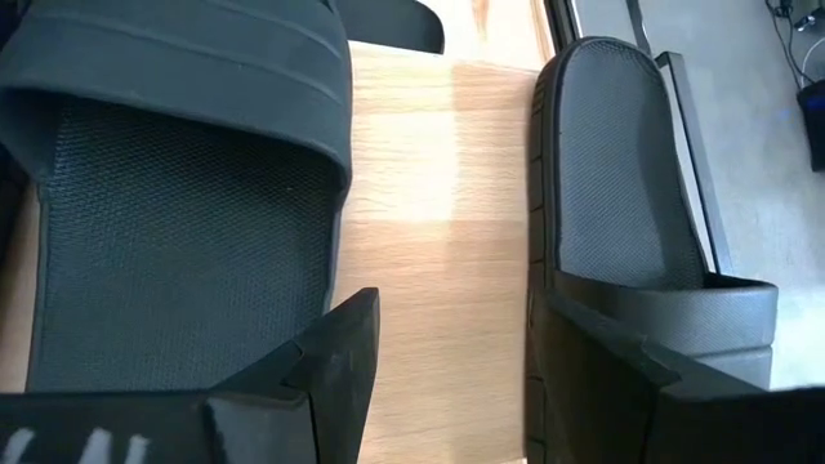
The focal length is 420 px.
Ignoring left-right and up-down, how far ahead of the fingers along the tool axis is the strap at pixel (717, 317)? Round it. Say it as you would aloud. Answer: Three centimetres.
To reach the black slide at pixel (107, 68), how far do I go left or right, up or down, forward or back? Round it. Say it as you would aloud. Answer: Nine centimetres left; six centimetres up; two centimetres forward.
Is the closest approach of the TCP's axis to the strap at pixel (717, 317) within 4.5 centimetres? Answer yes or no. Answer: No.
